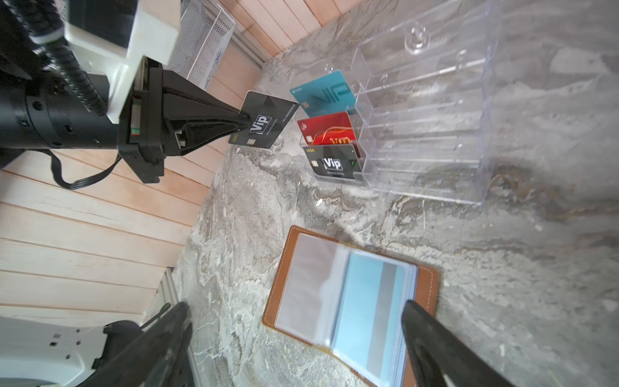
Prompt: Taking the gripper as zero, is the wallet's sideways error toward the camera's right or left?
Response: right

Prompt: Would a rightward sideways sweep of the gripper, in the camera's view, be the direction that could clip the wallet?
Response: yes

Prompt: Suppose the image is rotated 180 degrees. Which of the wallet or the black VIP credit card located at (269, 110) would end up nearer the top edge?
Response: the wallet

